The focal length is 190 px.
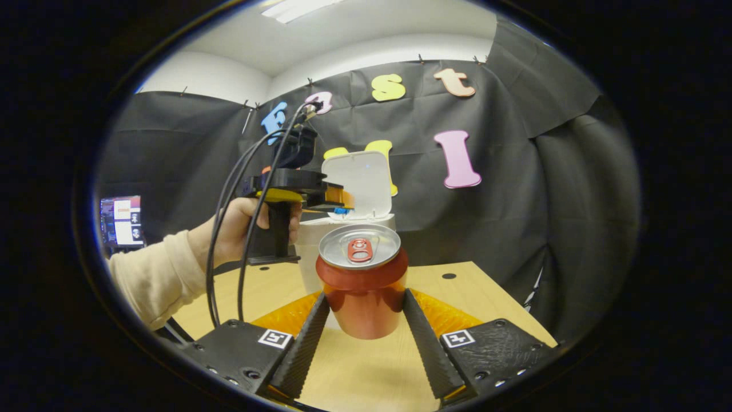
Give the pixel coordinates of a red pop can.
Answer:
(361, 286)

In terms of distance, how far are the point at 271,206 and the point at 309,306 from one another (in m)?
0.15

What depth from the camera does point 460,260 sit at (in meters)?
0.72

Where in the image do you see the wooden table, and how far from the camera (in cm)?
[480, 297], 40.5 cm

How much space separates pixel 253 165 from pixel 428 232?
1133 mm

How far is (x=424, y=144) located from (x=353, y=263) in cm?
79.3

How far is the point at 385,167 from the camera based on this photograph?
459 millimetres

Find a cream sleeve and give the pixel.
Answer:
(154,274)

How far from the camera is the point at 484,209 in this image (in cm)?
66.5

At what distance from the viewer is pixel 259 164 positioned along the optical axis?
991 mm

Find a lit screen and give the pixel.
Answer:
[121, 220]

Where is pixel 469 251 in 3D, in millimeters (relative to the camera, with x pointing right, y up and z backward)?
(441, -190, -701)

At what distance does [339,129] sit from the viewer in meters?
0.87

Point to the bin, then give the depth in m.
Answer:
[311,243], 0.331 m

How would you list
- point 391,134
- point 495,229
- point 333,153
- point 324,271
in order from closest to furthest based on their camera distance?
1. point 324,271
2. point 495,229
3. point 391,134
4. point 333,153

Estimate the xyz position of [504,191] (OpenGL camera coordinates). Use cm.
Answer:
(58.6, 10.7, -62.8)

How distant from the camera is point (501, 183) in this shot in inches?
24.76

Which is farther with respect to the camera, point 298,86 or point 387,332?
point 298,86

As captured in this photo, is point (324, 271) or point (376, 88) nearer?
point (324, 271)

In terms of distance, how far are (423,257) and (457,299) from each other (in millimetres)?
336

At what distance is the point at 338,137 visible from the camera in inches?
34.28

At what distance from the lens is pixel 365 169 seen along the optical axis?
47.5 cm
